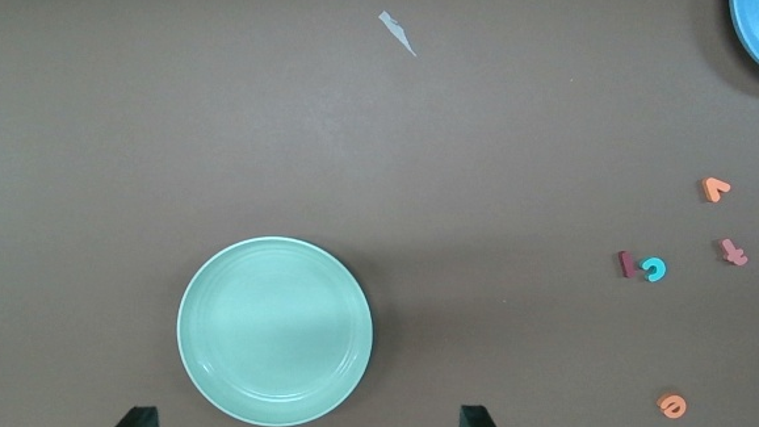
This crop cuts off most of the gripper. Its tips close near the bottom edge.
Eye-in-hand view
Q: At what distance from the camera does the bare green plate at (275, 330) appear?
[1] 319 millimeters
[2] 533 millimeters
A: 2
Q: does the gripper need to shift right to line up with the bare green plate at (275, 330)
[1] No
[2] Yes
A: 1
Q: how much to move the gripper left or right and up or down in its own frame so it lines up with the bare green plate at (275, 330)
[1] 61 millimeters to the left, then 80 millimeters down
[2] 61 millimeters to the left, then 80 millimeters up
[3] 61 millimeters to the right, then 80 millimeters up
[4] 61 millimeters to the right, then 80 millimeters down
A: 1
